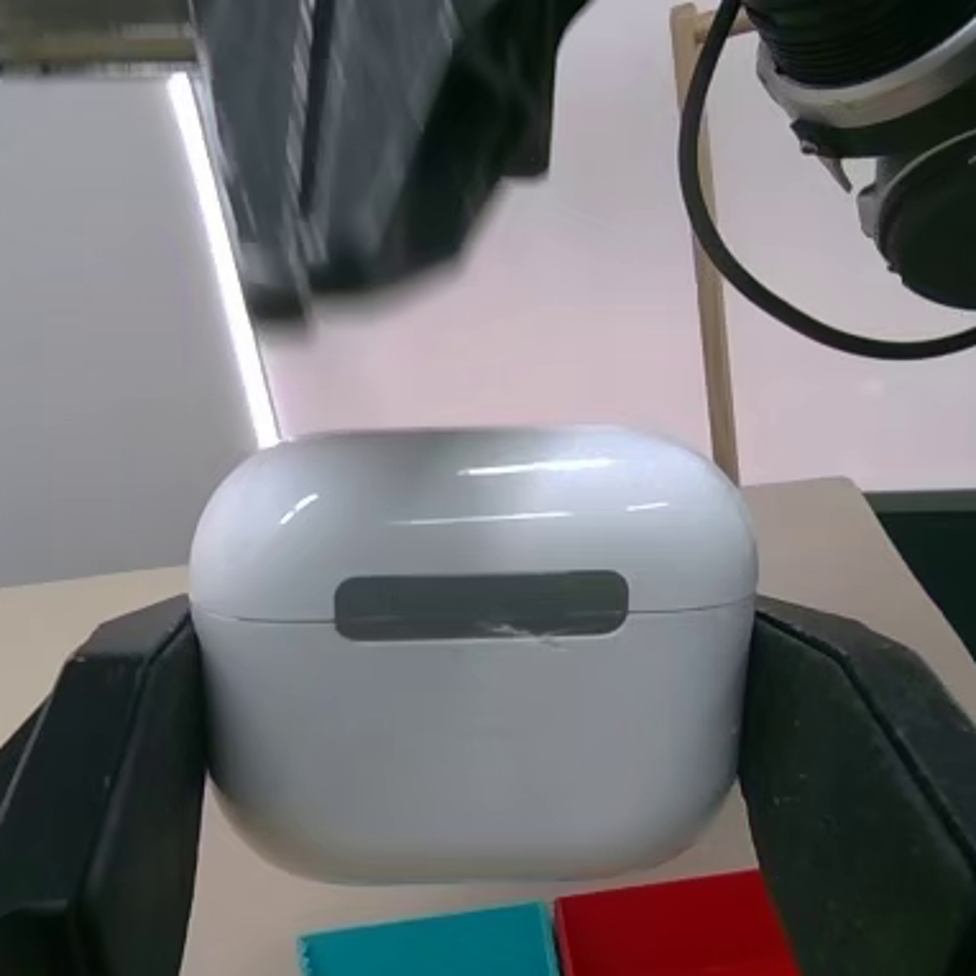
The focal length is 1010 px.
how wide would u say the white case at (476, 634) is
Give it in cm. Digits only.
4.8
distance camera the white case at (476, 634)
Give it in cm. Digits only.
8.6
